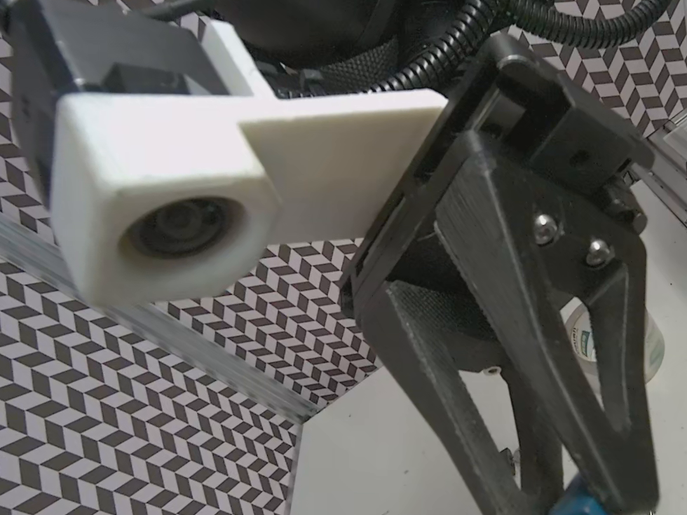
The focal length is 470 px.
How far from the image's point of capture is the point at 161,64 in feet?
0.364

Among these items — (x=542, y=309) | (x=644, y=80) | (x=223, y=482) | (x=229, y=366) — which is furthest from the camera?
(x=229, y=366)

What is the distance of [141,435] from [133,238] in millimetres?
724

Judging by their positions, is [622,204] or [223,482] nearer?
[622,204]

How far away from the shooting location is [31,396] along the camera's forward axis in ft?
2.304

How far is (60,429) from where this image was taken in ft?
2.289

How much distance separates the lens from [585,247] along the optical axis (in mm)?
119

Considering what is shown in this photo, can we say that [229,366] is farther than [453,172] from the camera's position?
Yes

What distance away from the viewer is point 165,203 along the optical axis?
0.324ft

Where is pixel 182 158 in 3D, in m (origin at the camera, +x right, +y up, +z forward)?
(-0.026, 0.016, 0.098)

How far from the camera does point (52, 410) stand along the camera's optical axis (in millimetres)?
707

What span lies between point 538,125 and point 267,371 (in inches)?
33.92

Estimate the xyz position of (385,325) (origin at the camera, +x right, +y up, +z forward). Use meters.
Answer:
(0.014, -0.019, 0.138)

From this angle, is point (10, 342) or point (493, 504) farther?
point (10, 342)

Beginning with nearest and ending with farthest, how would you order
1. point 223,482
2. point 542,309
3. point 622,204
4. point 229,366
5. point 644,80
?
1. point 542,309
2. point 622,204
3. point 644,80
4. point 223,482
5. point 229,366

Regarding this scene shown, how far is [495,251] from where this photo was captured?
0.346 feet

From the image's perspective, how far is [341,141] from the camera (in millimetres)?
123

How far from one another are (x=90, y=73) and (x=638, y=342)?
129mm

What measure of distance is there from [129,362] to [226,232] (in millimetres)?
760

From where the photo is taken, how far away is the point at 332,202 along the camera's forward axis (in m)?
0.139

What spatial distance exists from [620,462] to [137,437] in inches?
29.73

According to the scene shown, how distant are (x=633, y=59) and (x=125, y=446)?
859mm

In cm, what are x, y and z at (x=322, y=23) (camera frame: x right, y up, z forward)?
(-0.4, 7.2, 16.9)
